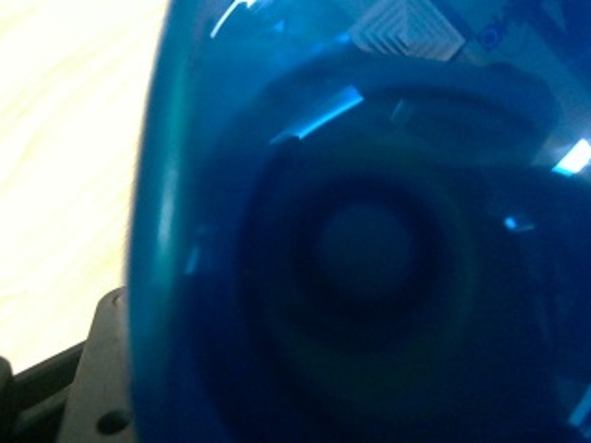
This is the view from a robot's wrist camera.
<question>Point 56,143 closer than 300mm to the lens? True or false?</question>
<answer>True</answer>
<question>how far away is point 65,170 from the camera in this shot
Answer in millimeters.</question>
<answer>196mm</answer>
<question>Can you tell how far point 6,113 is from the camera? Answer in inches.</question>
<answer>8.0in</answer>
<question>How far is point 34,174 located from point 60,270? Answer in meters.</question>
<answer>0.054m</answer>
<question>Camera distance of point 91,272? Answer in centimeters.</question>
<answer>18.3cm</answer>
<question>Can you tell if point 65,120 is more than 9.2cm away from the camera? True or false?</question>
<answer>True</answer>
